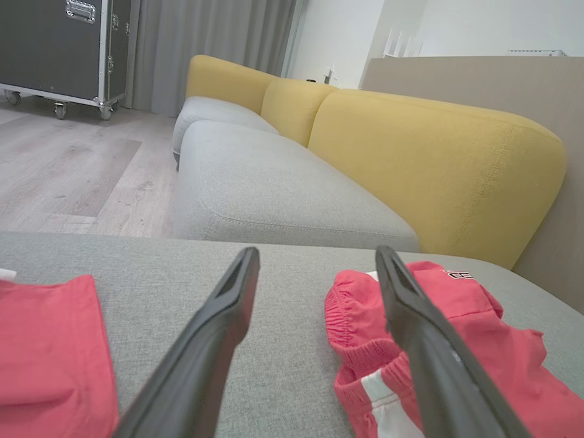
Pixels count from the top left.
The spot at pixel column 118, row 171 has a depth from the camera of 1.50 meters.
The spot at pixel column 52, row 151 has a depth from the camera of 1.52 meters.
The spot at pixel column 381, row 119 has a depth from the camera of 1.05 meters.
The spot at pixel column 243, row 393 has a depth from the camera of 0.19 meters.
The spot at pixel column 272, row 404 has a depth from the camera of 0.18 meters.
The spot at pixel column 325, row 48 has a depth from the camera of 2.31 meters.
